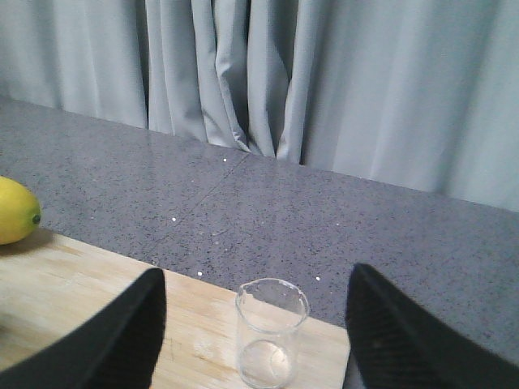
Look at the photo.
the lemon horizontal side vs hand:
Left
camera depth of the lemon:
36.1 cm
